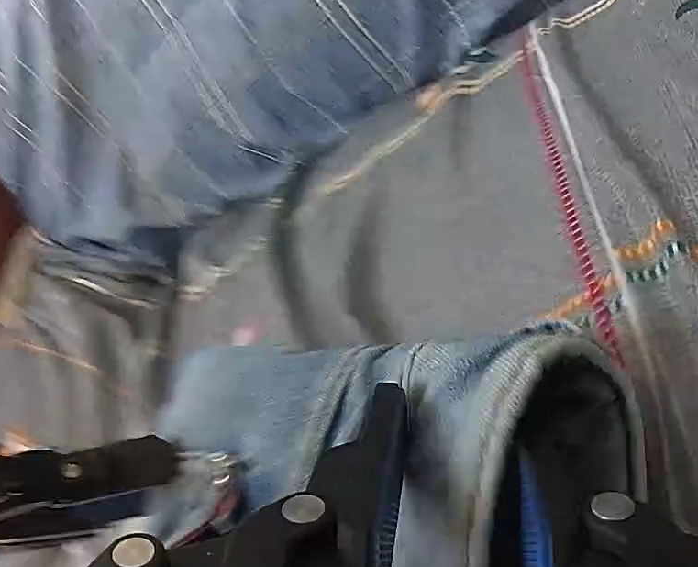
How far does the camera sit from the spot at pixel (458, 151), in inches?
11.9

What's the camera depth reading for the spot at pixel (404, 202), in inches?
12.4

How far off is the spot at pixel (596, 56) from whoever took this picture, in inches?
9.6

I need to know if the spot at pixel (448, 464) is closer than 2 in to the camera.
nope

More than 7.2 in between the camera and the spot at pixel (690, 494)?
nope

